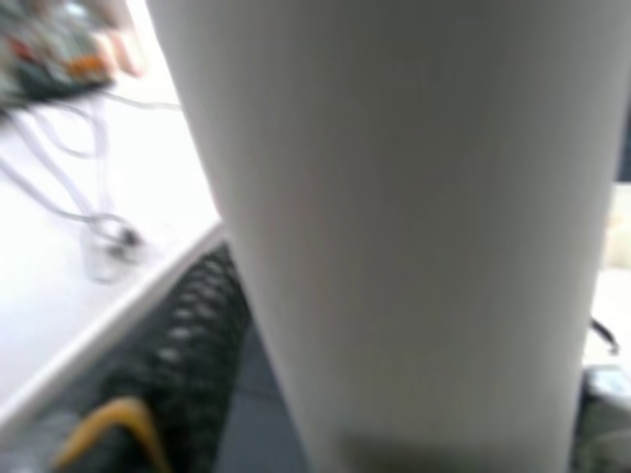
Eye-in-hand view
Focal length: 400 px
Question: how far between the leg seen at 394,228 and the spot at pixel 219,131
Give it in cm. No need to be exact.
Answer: 2 cm

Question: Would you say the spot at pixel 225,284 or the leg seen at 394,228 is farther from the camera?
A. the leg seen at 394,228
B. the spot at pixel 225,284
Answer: B

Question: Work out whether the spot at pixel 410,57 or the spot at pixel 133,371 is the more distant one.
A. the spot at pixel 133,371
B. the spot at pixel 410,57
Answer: A

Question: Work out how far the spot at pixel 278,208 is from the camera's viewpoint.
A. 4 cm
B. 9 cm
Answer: A

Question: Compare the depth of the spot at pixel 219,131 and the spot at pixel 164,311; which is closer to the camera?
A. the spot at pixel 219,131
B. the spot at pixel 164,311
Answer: A

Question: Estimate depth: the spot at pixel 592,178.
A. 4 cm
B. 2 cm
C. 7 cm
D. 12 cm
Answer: A

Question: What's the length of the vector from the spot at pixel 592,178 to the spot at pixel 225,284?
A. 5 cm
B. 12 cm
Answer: A

